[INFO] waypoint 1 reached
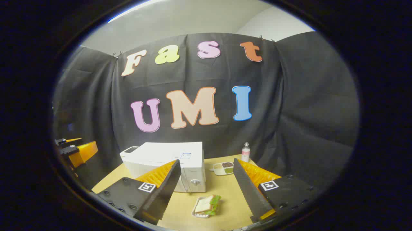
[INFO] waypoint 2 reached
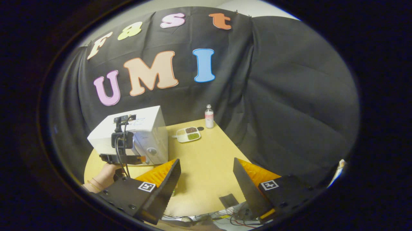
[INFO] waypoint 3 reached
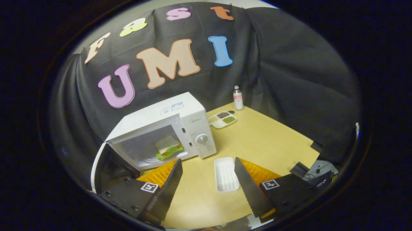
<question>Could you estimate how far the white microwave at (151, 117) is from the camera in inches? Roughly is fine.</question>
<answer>About 13 in</answer>
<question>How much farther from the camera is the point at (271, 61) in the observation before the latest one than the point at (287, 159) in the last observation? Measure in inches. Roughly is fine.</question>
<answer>10 in</answer>
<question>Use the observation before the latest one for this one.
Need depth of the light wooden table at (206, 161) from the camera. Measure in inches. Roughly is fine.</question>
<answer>About 19 in</answer>
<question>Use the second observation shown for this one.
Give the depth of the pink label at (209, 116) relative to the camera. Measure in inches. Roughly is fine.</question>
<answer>About 28 in</answer>
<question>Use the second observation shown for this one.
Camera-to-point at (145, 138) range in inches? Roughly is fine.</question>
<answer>About 14 in</answer>
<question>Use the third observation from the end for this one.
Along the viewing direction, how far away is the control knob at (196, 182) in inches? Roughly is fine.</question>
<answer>About 15 in</answer>
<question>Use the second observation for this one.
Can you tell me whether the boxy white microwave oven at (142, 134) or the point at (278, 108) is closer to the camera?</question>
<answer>The boxy white microwave oven at (142, 134)</answer>
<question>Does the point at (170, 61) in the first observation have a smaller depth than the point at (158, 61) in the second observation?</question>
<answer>Nope</answer>
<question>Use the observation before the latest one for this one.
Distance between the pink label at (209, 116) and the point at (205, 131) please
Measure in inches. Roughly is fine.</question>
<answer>About 5 in</answer>
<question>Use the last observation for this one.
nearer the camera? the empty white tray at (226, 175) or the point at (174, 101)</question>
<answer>The empty white tray at (226, 175)</answer>
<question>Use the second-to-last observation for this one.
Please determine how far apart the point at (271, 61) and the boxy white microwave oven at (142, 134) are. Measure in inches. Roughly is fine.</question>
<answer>About 37 in</answer>
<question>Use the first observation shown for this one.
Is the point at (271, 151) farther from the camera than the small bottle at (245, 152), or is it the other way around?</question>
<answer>The point at (271, 151)</answer>
